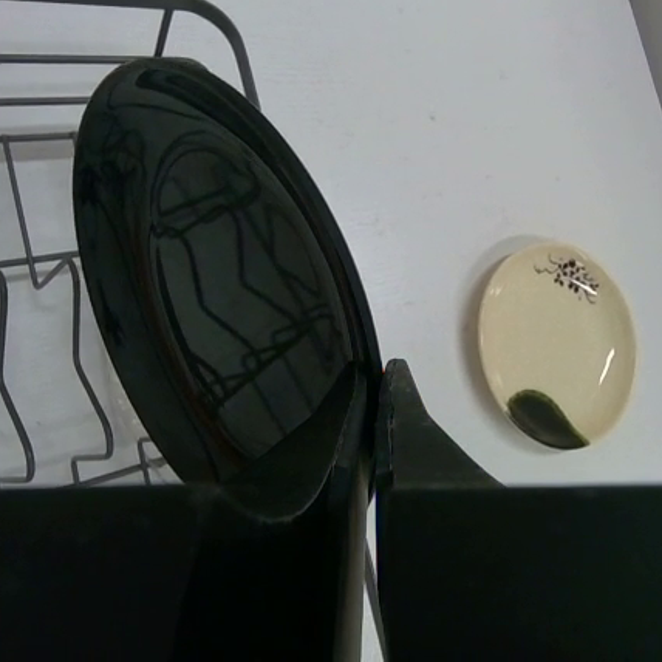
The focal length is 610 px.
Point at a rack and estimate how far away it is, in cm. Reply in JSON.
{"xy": [45, 266], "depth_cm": 31.2}
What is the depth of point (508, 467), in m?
0.42
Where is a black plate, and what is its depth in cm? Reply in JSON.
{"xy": [228, 297], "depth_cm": 17.4}
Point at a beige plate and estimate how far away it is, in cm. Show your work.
Location: (557, 333)
Edge pixels: (557, 245), (557, 447)
Size in the image = 447 − 245 = 202 px
True size ≈ 15.0 cm
Distance from the camera = focal length × true size ÷ size in the image = 610 × 15.0 ÷ 202 = 45.3 cm
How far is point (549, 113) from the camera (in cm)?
50.5
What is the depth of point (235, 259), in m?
0.17
